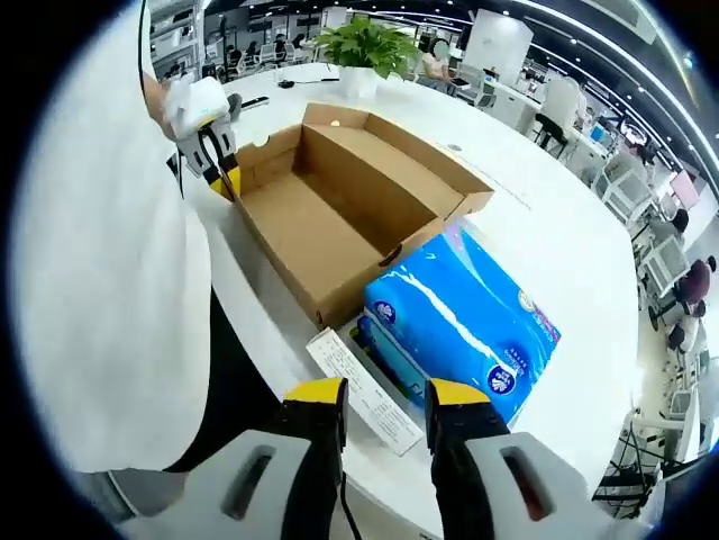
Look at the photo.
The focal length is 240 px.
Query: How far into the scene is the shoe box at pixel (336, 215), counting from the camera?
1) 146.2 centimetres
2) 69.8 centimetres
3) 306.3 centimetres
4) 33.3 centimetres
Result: 4
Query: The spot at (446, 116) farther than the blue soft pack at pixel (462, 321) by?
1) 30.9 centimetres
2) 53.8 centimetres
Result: 2
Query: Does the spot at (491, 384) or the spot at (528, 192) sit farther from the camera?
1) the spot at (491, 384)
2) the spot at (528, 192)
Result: 2
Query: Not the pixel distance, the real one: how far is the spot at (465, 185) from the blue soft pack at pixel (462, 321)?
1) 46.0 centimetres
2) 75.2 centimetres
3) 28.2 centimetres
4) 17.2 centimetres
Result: 3
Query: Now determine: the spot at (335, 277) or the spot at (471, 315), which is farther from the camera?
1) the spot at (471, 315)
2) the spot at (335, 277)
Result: 2
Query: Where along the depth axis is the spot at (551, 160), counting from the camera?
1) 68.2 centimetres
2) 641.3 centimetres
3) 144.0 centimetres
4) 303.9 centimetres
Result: 1
